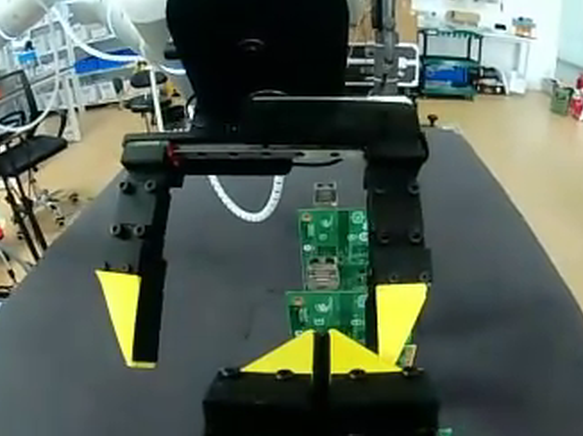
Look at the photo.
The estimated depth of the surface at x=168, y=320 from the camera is 1.2 feet.
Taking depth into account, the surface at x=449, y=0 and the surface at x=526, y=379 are 14.0 feet apart.
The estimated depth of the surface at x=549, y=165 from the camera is 7.1 feet.
